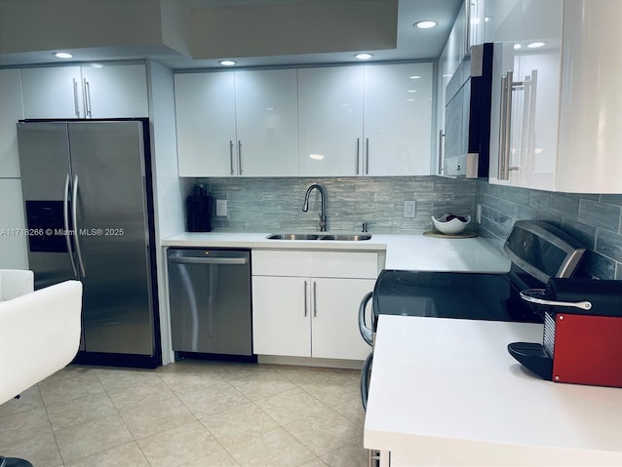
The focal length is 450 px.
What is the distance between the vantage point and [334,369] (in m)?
3.08

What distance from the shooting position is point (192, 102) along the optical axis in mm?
3210

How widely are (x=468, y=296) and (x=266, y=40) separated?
82.4 inches

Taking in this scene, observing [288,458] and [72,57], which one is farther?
[72,57]

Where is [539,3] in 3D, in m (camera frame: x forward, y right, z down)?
(0.96, 0.49, -0.50)

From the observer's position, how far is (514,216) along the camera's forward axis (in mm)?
2226

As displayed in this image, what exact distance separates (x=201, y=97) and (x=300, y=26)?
0.88 m

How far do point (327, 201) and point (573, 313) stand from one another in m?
2.57

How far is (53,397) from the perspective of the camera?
2.72 m

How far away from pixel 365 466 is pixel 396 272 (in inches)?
35.1

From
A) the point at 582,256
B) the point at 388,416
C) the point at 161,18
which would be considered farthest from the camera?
the point at 161,18

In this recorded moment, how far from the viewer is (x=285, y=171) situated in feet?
10.4

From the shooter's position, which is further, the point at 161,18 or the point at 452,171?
the point at 161,18

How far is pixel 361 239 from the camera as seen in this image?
3.33 metres

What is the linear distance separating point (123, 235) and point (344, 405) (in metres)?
1.80

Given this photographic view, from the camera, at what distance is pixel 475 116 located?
143cm

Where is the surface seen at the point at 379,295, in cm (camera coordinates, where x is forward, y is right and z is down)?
(164, 25, 23)

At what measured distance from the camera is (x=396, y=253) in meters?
2.48

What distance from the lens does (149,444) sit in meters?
2.23

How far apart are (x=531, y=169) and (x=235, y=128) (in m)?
2.49

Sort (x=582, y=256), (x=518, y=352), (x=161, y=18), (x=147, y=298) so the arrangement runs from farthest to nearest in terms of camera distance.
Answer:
(x=147, y=298) → (x=161, y=18) → (x=582, y=256) → (x=518, y=352)

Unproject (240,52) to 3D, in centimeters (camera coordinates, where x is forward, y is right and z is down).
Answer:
(290, -46, -118)

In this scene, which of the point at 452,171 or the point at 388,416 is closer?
the point at 388,416
